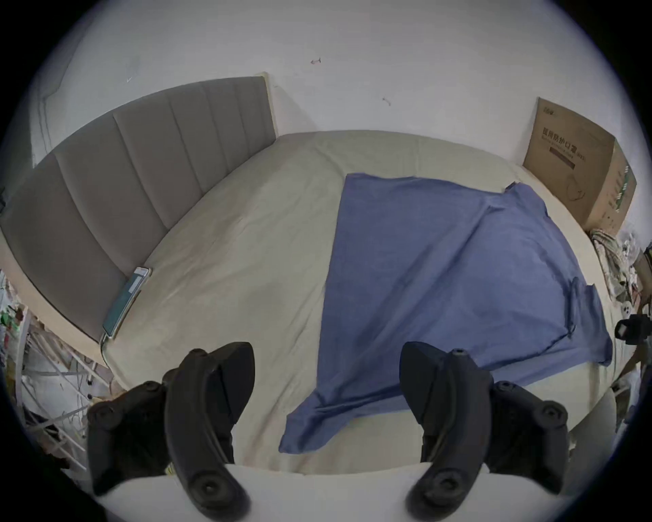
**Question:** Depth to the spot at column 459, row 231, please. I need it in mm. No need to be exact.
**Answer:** 290 millimetres

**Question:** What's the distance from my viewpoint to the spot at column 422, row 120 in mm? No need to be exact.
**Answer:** 721 millimetres

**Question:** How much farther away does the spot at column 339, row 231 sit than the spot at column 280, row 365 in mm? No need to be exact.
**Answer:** 127 millimetres

